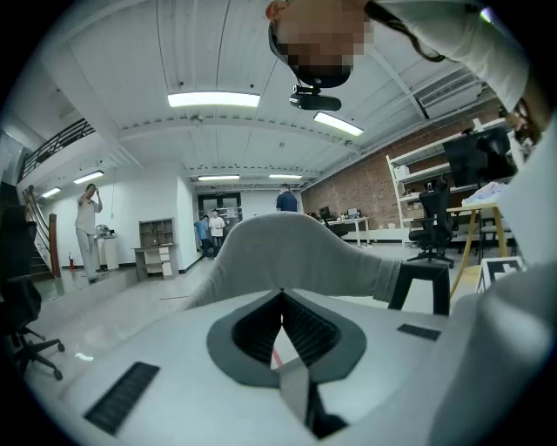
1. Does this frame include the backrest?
Yes
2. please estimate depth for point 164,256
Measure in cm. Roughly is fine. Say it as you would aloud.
Two hundred three centimetres
